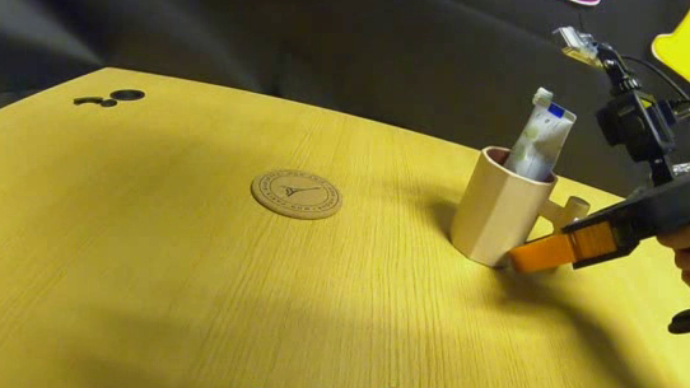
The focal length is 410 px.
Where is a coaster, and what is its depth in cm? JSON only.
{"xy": [295, 195], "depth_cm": 40.4}
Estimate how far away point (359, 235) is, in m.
0.372
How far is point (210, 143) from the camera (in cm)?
45.7
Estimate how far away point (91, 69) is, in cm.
59.1
